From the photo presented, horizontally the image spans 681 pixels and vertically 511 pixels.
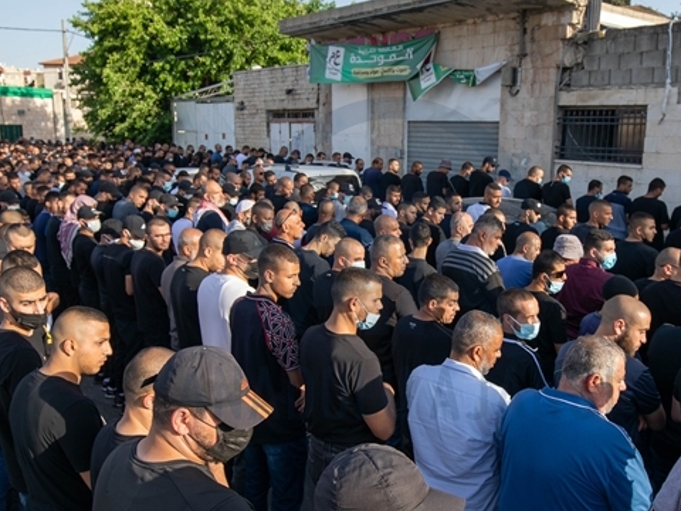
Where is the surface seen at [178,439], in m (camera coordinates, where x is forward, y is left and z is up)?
(2.23, 0.51, -0.59)

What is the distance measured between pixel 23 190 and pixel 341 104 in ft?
28.4

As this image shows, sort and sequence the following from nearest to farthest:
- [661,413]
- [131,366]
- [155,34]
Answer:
[131,366] < [661,413] < [155,34]

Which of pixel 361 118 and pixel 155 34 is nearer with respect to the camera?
pixel 361 118

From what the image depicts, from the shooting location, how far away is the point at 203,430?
7.28 ft

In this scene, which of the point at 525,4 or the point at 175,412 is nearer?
the point at 175,412

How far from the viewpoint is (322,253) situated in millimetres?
6196

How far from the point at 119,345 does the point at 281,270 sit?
3399 mm

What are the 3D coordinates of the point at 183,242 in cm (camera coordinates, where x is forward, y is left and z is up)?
(596, 132, 11)

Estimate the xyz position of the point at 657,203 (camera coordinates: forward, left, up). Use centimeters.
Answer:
(870, -418, 68)

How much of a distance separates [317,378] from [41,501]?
1397 mm

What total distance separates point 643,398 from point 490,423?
3.17 ft

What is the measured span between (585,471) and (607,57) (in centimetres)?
1141

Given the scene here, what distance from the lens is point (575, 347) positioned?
2711 mm

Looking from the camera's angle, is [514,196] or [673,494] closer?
[673,494]

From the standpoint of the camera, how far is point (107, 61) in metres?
26.9

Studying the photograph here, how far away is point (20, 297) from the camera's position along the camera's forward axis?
373cm

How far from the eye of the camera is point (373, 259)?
519 cm

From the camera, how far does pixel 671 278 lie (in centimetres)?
466

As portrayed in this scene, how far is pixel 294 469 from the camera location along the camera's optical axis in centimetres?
426

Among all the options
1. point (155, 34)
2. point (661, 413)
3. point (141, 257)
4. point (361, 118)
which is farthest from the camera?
point (155, 34)

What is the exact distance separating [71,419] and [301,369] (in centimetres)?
133

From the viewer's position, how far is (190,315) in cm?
526
